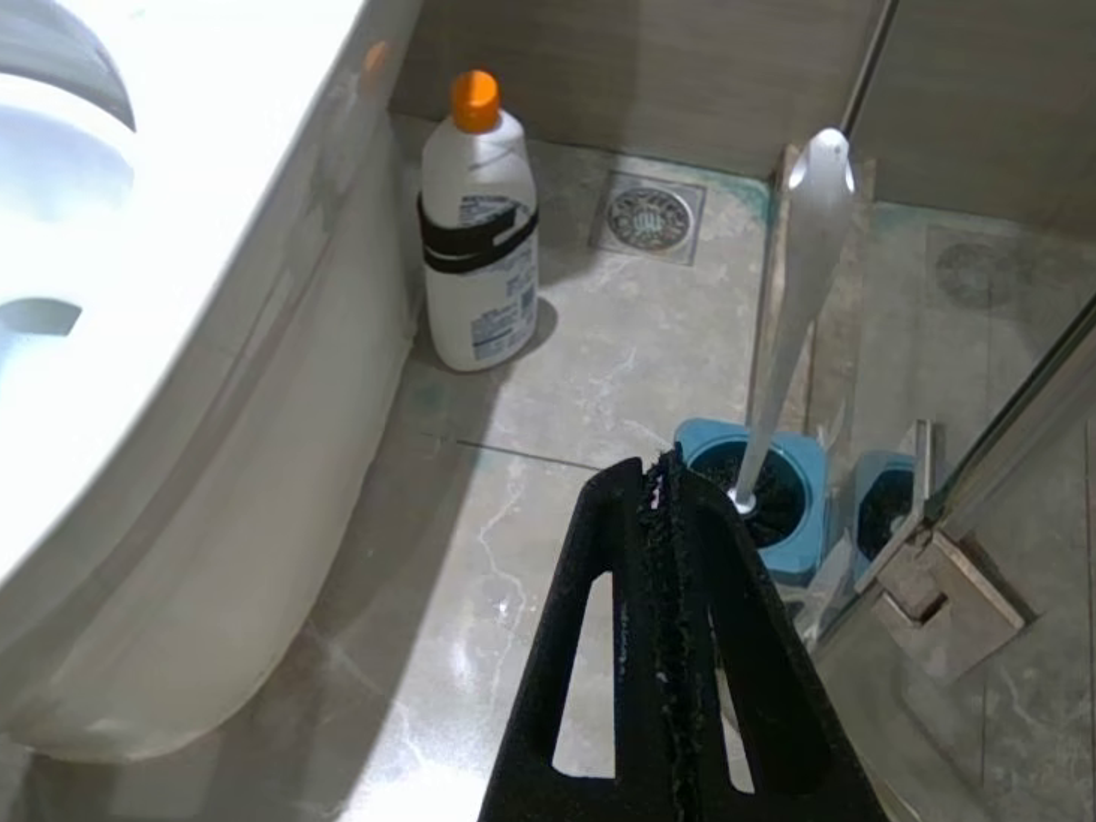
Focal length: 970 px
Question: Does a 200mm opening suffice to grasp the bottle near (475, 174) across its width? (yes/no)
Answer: Yes

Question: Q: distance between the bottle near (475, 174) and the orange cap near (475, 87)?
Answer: That's roughly 52mm.

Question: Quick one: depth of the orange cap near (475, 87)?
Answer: Roughly 609mm from the viewpoint.

